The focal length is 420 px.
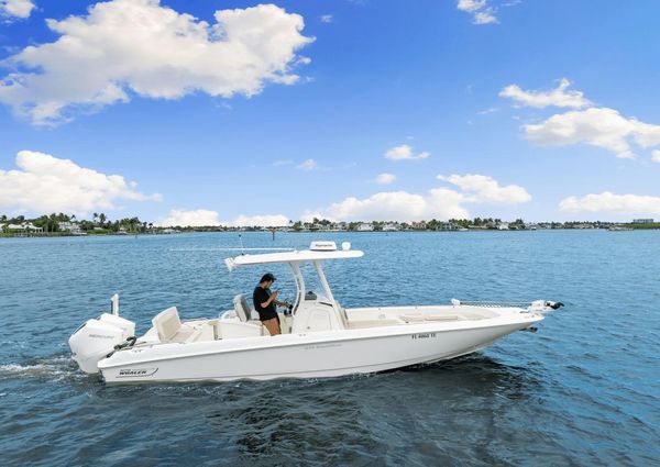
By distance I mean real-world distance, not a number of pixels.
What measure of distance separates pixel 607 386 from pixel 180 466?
938cm

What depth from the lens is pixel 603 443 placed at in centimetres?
734

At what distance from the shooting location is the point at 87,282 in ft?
101

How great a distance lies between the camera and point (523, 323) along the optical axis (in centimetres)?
992

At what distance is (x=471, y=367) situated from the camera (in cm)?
1086

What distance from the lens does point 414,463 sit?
22.2 feet

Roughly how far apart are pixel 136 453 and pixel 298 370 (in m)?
3.65

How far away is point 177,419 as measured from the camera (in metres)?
8.24

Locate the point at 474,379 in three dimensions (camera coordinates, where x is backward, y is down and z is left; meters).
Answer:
(-10.09, 3.51, -3.47)

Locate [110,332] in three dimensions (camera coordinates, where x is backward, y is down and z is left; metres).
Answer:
(-9.73, 2.29, 5.08)

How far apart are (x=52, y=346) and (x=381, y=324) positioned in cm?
1056

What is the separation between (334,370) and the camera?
9852mm

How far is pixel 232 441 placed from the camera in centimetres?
750

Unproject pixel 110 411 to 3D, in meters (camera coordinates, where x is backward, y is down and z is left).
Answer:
(-8.59, 3.64, 4.48)

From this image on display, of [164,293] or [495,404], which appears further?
[164,293]

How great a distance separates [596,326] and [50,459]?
55.3 feet

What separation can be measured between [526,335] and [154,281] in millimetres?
25160

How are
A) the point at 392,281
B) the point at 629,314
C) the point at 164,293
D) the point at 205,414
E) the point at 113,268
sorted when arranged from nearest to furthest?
1. the point at 205,414
2. the point at 629,314
3. the point at 164,293
4. the point at 392,281
5. the point at 113,268

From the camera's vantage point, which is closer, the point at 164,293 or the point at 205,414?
the point at 205,414

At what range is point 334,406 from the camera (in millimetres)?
8672

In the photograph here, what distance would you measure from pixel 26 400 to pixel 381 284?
21495 mm

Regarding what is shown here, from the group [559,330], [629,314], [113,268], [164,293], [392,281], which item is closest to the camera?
[559,330]

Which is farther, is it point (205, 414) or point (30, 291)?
point (30, 291)
